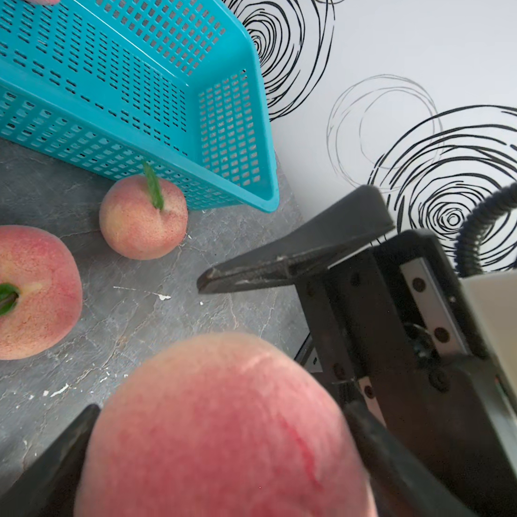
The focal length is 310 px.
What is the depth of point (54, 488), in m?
0.065
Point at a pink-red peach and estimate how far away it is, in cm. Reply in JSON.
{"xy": [220, 436], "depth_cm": 6.7}
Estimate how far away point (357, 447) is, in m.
0.081
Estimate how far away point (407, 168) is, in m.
0.586
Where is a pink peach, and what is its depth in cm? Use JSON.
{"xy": [142, 231], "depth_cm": 26.5}
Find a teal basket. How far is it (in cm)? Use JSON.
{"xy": [114, 79], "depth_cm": 36.8}
